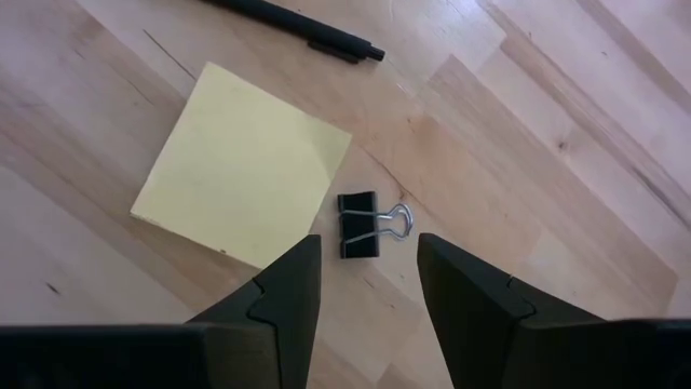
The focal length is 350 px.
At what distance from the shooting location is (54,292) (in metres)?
0.15

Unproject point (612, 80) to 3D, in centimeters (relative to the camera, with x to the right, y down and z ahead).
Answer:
(19.4, -8.2, 25.2)

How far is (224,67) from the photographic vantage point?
0.590 ft

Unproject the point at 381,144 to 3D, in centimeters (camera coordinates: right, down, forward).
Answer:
(2.1, -2.7, 19.6)

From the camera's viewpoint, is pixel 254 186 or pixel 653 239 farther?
pixel 653 239

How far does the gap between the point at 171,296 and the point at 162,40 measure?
124mm

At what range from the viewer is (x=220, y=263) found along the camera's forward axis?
165mm

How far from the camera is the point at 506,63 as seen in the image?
0.750ft

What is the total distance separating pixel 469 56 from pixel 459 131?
51 millimetres

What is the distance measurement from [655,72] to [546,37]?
10.0cm

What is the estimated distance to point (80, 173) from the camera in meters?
0.15

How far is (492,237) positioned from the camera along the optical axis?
20.5 cm

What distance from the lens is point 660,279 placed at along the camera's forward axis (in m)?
0.23

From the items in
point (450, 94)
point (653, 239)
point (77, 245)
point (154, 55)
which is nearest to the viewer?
point (77, 245)

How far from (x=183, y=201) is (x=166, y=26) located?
91mm

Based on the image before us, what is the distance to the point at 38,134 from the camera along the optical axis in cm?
15.3

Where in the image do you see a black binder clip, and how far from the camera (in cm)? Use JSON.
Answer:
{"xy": [373, 226], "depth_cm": 17.6}

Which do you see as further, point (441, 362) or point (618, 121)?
point (618, 121)
